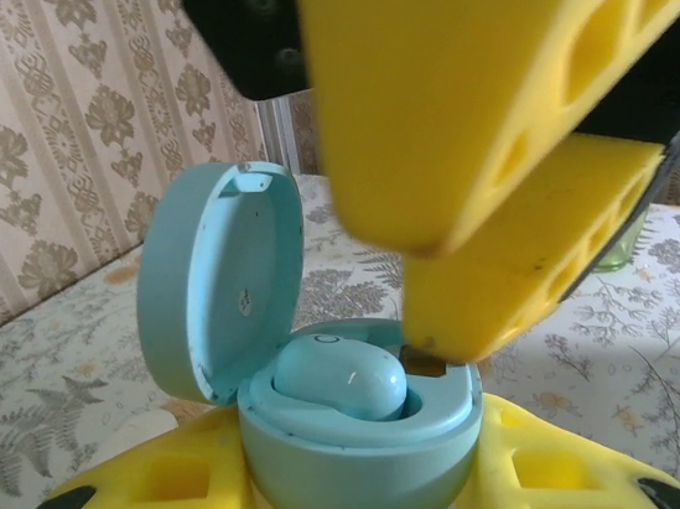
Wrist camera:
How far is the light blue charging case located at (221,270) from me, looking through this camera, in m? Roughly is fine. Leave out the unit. 0.09
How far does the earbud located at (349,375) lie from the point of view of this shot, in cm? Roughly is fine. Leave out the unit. 7
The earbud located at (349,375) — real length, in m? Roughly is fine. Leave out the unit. 0.02
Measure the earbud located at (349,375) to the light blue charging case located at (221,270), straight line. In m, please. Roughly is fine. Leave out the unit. 0.03
